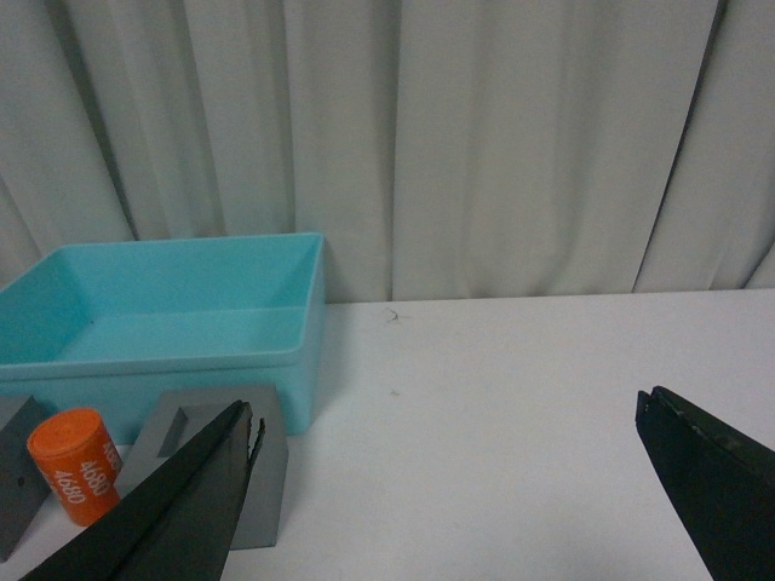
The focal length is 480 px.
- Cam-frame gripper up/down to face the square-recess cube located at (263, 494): Down
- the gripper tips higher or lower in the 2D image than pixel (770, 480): Higher
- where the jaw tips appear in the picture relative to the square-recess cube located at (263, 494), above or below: Above
